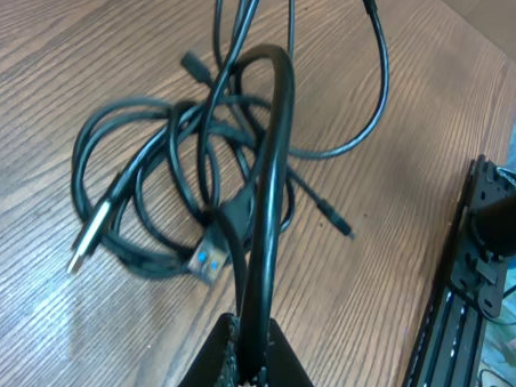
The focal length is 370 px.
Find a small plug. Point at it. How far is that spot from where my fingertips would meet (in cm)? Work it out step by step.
Where the fingertips would meet: at (249, 334), depth ≈ 9.5 cm
Small plug: at (86, 243), depth ≈ 28.9 cm
Forward = object depth − fingertip depth = 28.9 − 9.5 = 19.4 cm
Right of the fingertips ≈ -13.0 cm
Down from the fingertips ≈ -0.2 cm
Distance = √(forward² + right² + down²) = √(19.4² + (-13.0)² + (-0.2)²) = 23.4 cm
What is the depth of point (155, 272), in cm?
30.1
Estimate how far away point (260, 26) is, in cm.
49.7
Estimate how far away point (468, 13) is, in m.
0.772
